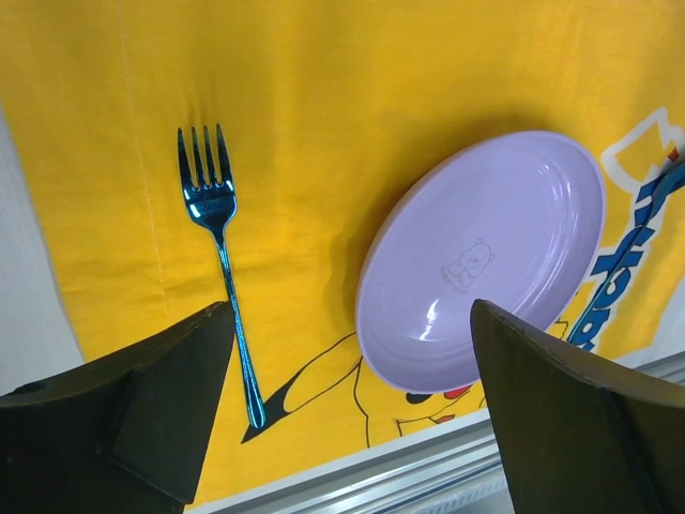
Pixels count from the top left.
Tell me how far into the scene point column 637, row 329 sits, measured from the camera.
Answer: 46.8 centimeters.
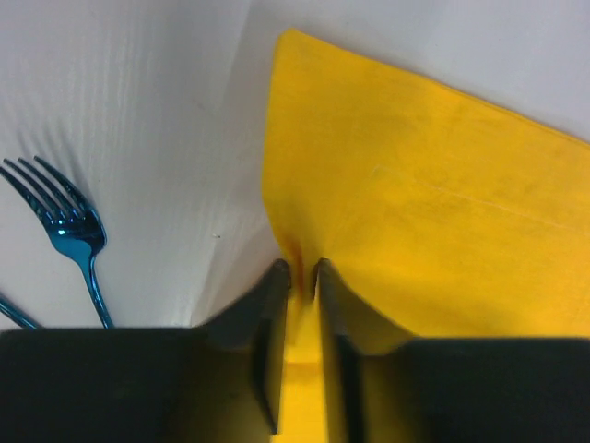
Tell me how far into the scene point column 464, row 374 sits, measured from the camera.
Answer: 3.1 centimeters.
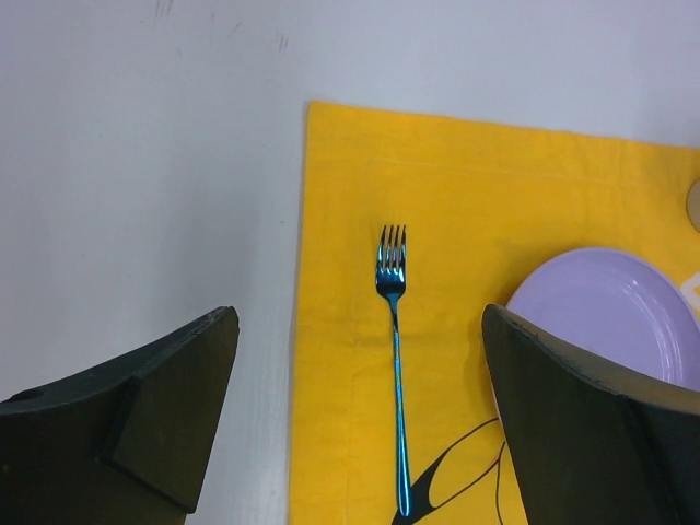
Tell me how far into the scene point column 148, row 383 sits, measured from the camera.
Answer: 8.9 centimeters.
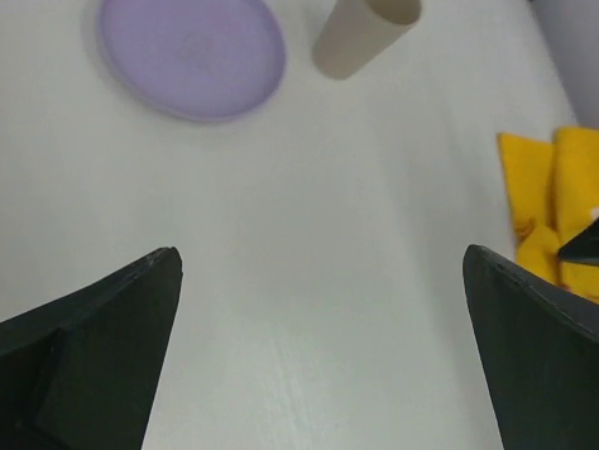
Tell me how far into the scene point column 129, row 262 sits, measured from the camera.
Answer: 44.8 centimeters.
